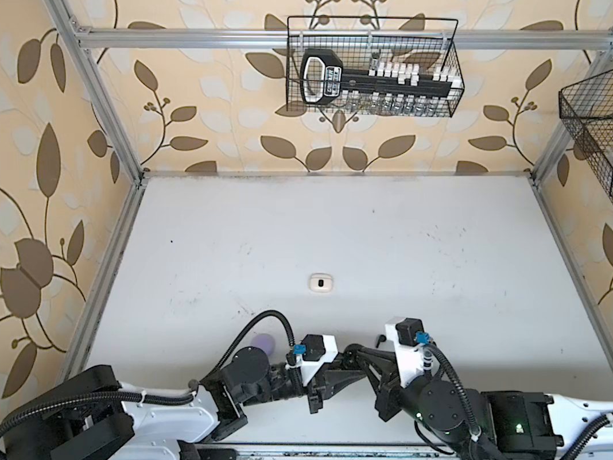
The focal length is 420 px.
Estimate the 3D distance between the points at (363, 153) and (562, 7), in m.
0.56
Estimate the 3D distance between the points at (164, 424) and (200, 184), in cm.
79.8
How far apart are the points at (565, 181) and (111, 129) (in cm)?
123.4
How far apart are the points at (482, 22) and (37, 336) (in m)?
1.14
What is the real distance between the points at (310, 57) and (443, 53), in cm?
33.4
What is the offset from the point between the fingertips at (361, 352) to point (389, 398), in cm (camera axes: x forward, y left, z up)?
-10.3, -2.7, -3.0
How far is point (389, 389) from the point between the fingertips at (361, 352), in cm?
11.2
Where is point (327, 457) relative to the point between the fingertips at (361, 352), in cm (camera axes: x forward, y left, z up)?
9.0, 5.2, -22.1
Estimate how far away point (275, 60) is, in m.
0.98
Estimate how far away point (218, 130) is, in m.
1.15
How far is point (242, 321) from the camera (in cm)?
71.8
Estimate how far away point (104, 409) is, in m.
0.49
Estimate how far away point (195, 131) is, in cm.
115.4
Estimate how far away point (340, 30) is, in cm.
93.5
